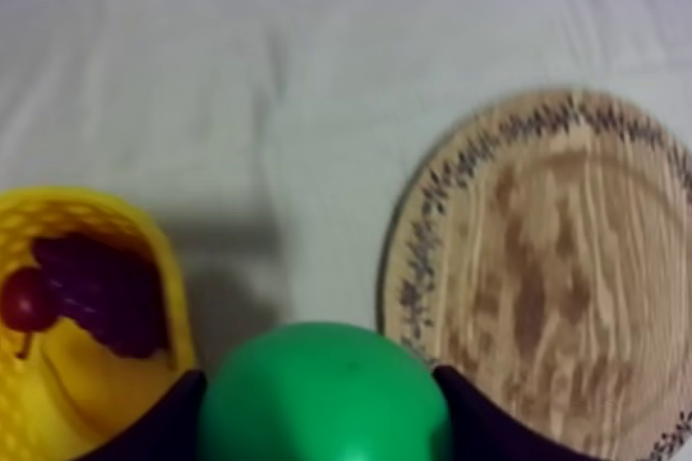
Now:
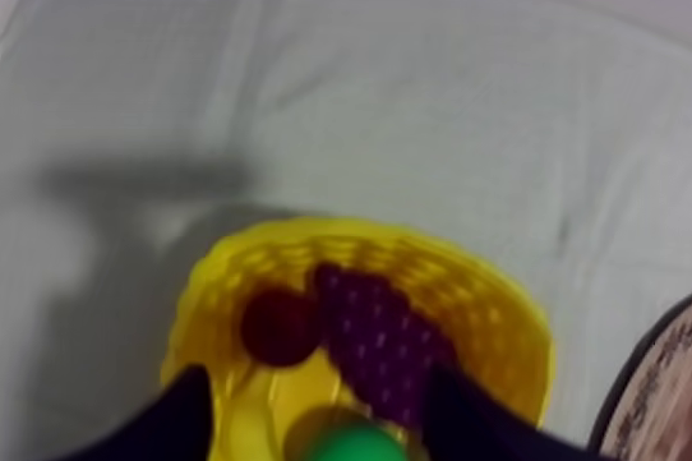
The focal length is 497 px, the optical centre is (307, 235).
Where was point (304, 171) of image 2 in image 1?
[25, 168]
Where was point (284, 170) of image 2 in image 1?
[12, 174]
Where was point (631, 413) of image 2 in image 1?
[407, 278]
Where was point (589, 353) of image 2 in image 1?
[334, 229]
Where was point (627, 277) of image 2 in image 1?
[358, 135]
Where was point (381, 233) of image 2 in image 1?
[26, 200]
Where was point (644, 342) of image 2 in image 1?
[403, 196]
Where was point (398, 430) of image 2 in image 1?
[147, 363]
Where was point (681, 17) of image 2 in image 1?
out of view
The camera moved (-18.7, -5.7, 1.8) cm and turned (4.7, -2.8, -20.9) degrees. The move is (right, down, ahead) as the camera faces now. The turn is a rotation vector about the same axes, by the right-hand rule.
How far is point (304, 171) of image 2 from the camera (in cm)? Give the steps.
Match in image 1: (25, 168)
Lens distortion: too large to triangulate
Estimated depth ≈ 36.6 cm
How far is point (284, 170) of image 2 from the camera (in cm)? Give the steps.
Match in image 1: (12, 174)
Lens distortion: too large to triangulate
Estimated depth ≈ 36.7 cm
